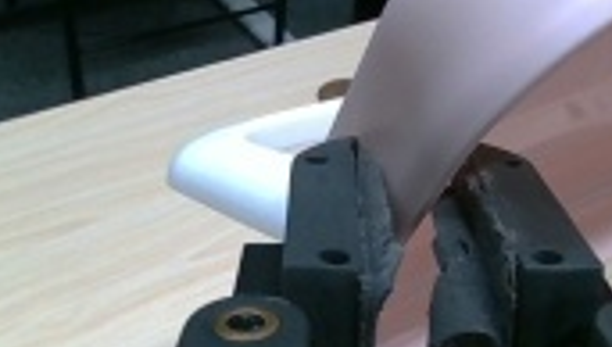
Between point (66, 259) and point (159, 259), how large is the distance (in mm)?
49

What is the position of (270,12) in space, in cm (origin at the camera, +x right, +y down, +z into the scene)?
(-8.4, -39.3, 190.1)

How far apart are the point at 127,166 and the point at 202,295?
117 millimetres

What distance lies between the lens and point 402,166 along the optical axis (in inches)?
3.95

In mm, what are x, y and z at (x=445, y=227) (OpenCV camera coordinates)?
(18, 7, 100)

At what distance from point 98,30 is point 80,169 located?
141.3 centimetres

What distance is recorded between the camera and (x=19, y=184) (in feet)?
1.53

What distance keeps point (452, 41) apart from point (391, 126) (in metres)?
0.02

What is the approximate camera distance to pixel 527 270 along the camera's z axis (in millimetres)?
76

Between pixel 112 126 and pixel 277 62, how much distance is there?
13.8cm

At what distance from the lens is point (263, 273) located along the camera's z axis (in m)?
0.09

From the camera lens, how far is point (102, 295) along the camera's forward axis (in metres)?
0.40

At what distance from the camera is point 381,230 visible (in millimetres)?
91

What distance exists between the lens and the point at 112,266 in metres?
0.42

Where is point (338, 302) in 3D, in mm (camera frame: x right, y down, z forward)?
(3, 13, 77)

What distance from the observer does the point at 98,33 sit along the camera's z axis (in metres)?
1.80

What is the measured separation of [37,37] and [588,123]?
1.73 m

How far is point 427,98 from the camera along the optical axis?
0.312 ft
